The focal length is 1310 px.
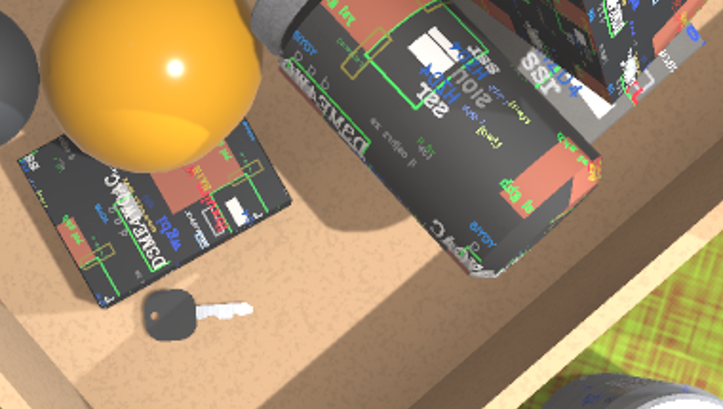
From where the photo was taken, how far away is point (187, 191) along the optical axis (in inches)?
20.79

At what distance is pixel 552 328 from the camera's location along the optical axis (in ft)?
1.565

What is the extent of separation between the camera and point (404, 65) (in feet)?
1.425

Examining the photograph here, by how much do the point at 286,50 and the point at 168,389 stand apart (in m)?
0.172

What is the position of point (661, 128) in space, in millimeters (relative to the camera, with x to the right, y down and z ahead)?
(129, -32, 576)

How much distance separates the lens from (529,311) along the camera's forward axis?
547 mm

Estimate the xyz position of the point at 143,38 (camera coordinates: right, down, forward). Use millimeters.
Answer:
(-74, -56, 447)

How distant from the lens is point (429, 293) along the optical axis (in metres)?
0.561

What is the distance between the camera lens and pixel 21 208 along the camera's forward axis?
54.8 centimetres

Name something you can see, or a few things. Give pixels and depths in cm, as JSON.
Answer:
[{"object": "key", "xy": [183, 314], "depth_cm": 54.7}]

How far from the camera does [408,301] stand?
0.560 metres

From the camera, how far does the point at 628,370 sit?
569mm
